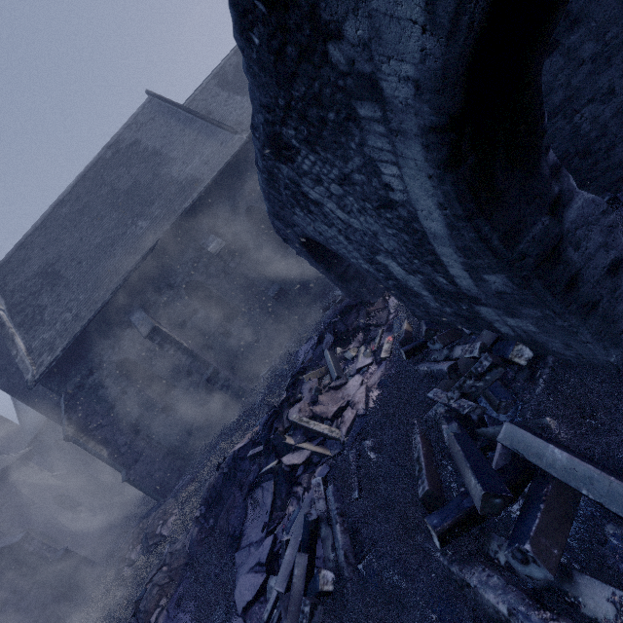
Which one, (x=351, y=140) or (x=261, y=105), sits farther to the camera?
(x=261, y=105)

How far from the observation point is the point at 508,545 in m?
2.21

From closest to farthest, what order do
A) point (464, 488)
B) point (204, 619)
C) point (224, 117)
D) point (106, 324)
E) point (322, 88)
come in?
1. point (322, 88)
2. point (464, 488)
3. point (204, 619)
4. point (106, 324)
5. point (224, 117)

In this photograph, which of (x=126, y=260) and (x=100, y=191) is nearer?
(x=126, y=260)

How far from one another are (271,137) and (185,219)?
11.5 meters

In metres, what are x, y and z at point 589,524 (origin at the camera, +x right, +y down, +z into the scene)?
(2.02, 1.55, 2.27)

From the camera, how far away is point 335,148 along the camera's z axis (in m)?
2.74

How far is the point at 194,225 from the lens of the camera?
1357cm

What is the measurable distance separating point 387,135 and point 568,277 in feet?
5.98

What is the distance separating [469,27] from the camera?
49.4 inches

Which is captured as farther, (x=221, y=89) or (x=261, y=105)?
(x=221, y=89)

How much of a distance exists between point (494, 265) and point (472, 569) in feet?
8.44

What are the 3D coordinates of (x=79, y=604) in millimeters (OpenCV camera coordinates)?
(-9258, 11665, 12422)

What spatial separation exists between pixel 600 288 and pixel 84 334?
15669 mm

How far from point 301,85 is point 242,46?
1.90 feet

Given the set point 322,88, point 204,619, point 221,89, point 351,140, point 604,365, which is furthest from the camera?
point 221,89

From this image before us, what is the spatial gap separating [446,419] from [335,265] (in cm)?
531

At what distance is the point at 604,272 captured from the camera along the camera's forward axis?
2506 millimetres

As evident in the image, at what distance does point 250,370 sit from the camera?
14.4 metres

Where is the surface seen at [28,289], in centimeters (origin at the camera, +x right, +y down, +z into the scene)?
(-1301, -101, 1434)

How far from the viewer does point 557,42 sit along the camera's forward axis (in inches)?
152

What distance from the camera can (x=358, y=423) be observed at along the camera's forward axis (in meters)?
5.63

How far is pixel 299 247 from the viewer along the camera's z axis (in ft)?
26.8
